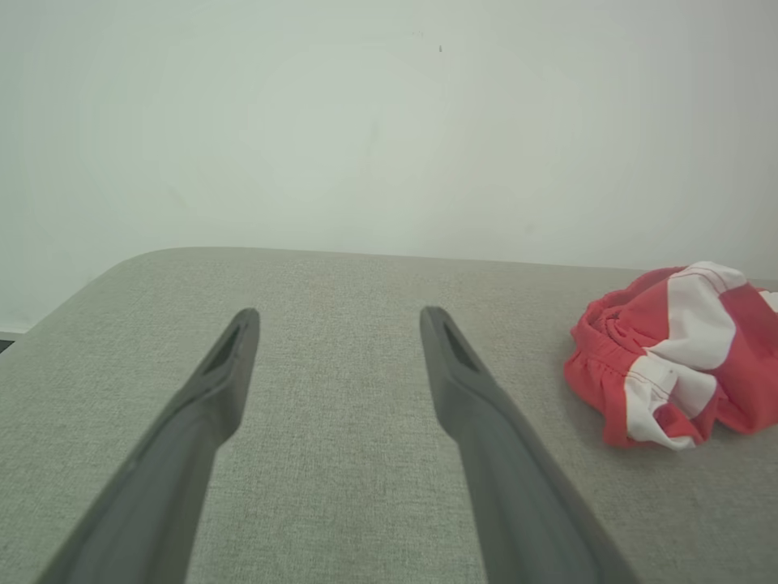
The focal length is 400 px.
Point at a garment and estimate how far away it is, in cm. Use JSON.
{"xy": [703, 349], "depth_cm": 23.0}
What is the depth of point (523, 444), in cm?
7.1
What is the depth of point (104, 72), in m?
0.568
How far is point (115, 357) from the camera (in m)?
0.317
